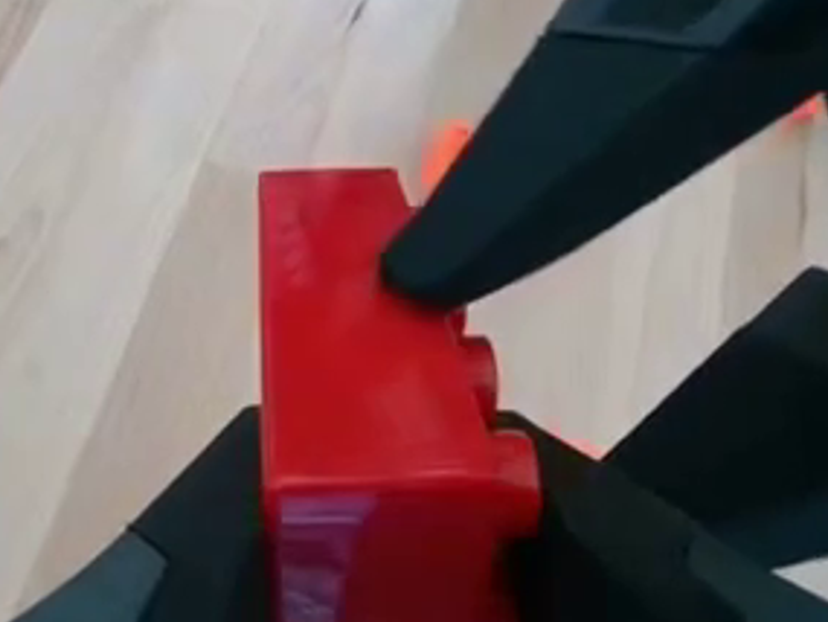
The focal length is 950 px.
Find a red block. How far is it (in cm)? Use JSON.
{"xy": [402, 489], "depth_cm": 8.0}
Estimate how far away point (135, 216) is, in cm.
41.4
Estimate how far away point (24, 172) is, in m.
0.404
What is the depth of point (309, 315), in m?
0.102
